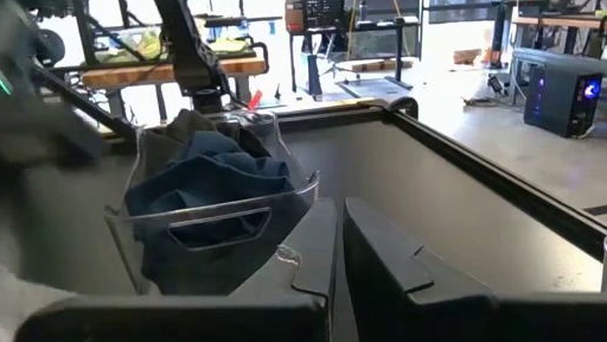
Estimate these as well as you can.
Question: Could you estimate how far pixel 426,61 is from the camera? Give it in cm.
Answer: 355.4

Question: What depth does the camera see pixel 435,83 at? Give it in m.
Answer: 3.435

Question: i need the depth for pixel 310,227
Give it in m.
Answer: 0.084

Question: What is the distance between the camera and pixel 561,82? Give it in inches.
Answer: 95.6

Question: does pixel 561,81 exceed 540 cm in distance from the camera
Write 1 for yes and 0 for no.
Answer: 0

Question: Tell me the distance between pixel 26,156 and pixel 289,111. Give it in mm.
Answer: 561

